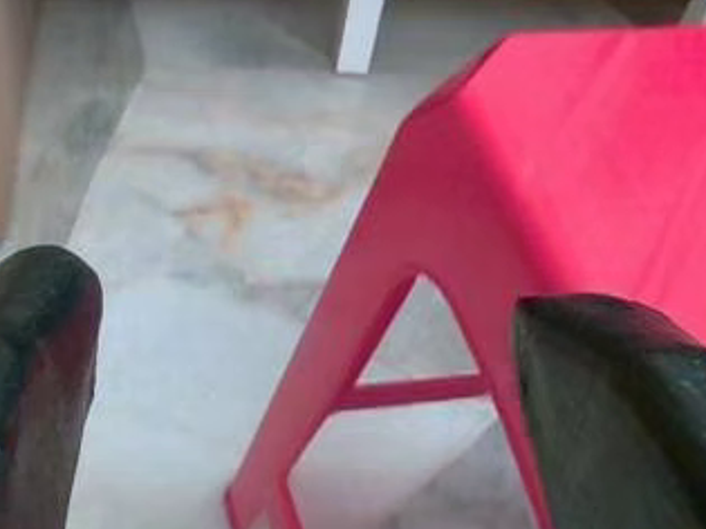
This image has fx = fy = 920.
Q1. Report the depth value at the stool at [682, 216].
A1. I'd say 31.5 cm.

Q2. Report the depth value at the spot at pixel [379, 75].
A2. I'd say 107.0 cm.

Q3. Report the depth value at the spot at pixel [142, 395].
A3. I'd say 73.5 cm.

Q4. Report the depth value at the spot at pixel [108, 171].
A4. I'd say 89.6 cm.

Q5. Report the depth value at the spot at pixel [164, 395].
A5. I'd say 73.9 cm.

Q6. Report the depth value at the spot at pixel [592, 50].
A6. I'd say 37.6 cm.

